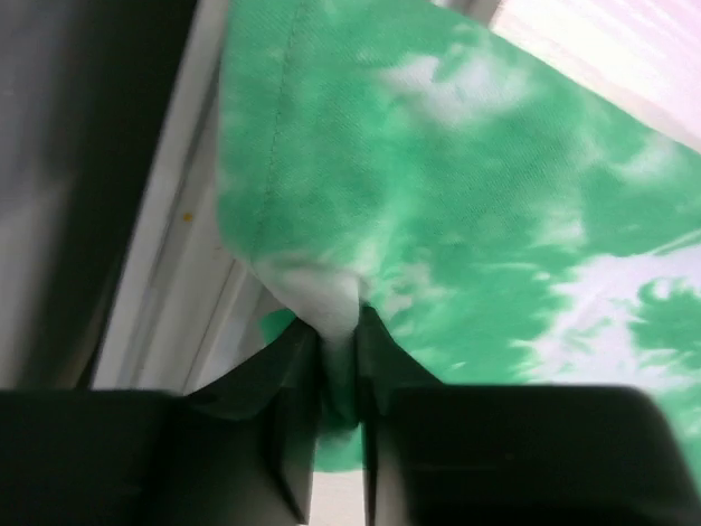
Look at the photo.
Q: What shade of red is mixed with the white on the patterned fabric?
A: It is green, not red.
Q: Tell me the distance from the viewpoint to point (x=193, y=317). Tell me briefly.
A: Roughly 15.2 cm.
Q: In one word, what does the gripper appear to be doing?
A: Grasping
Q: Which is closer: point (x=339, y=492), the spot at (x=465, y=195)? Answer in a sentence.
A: The nearer one is the spot at (x=465, y=195).
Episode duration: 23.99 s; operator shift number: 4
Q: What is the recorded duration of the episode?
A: The recorded duration of the episode is 23.99 s.
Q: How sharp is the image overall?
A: Somewhat blurry and soft.
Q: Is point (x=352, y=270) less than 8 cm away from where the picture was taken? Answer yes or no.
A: no
